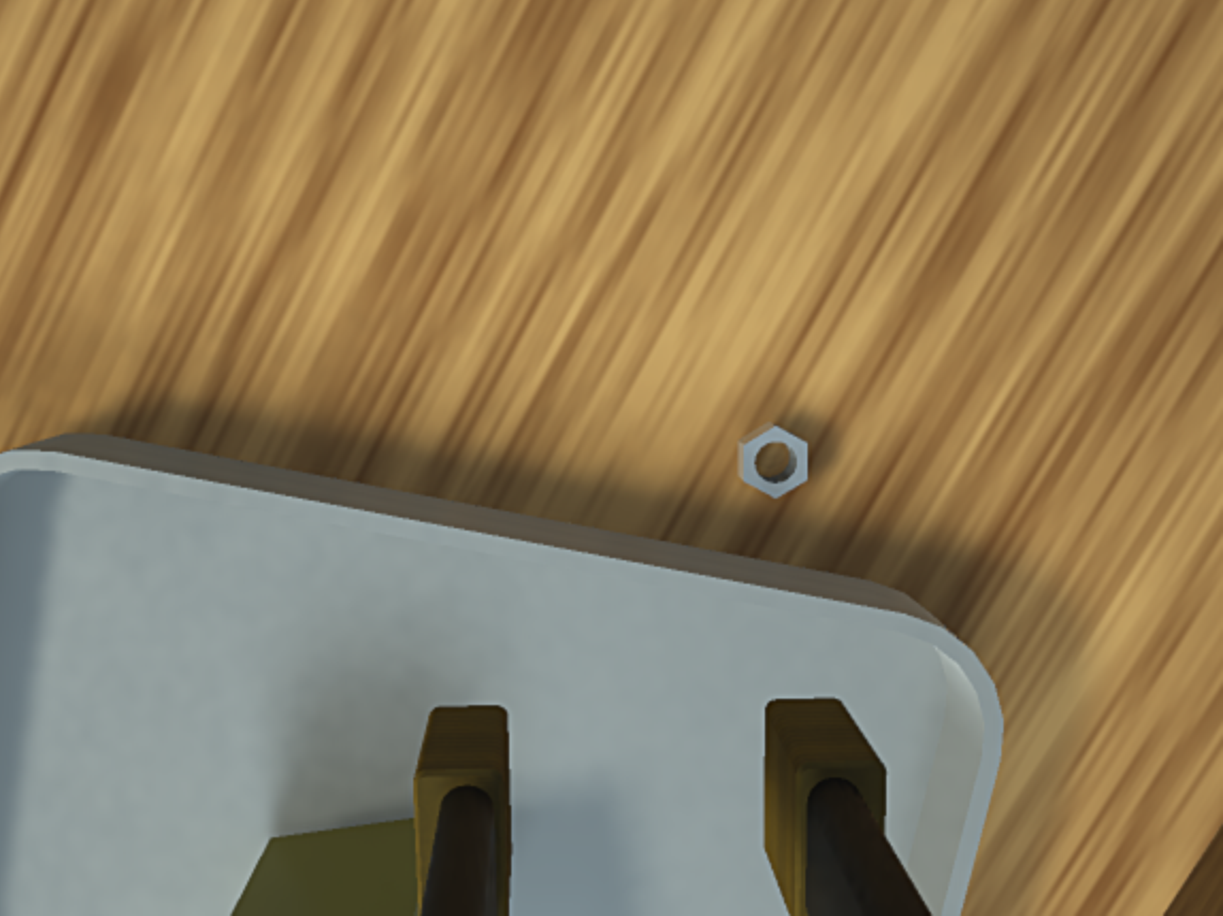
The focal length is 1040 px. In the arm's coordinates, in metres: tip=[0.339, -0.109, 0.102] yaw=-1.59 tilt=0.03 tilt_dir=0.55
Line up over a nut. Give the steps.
Nut: pixel (787, 476)
Going straight down, the gripper lands at: (593, 507)
Gap right in the picture ~ 0.049 m
Gap up in the picture ~ 0.009 m
Picture right, in the arm's axes = (cos(yaw), sin(yaw)) = (cos(-1.59), sin(-1.59)) = (-0.019, -1.000)
Picture up, in the arm's axes = (-sin(yaw), cos(yaw)) = (1.000, -0.019)
Move = gap right * picture right + gap up * picture up = 0.049 * (-0.019, -1.000) + 0.009 * (1.000, -0.019) = (0.008, -0.049) m
Target = tip + move = (0.339, -0.109) + (0.008, -0.049) = (0.347, -0.158) m
Length of the move = sqrt(0.008**2 + (-0.049)**2) = 0.050 m
Lined up before the move (within 0.02 m)? 0.050 >= 0.02, so no
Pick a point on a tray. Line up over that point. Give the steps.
Tray: pixel (314, 672)
Going straight down, the gripper lands at: (593, 507)
Gap right in the picture ~ -0.075 m
Gap up in the picture ~ -0.042 m
Picture right, in the arm's axes = (cos(yaw), sin(yaw)) = (cos(-1.59), sin(-1.59)) = (-0.019, -1.000)
Picture up, in the arm's axes = (-sin(yaw), cos(yaw)) = (1.000, -0.019)
Move = gap right * picture right + gap up * picture up = -0.075 * (-0.019, -1.000) + (-0.042) * (1.000, -0.019) = (-0.041, 0.076) m
Target = tip + move = (0.339, -0.109) + (-0.041, 0.076) = (0.298, -0.033) m
Length of the move = sqrt((-0.041)**2 + 0.076**2) = 0.086 m
Lined up before the move (within 0.02 m)? 0.086 >= 0.02, so no
